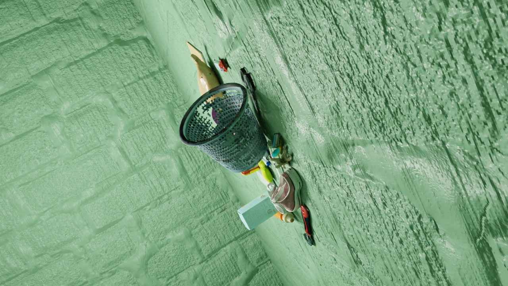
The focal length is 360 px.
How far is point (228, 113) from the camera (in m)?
1.16
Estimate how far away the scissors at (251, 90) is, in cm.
100.6
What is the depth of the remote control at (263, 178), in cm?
141.8
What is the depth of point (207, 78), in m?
1.30
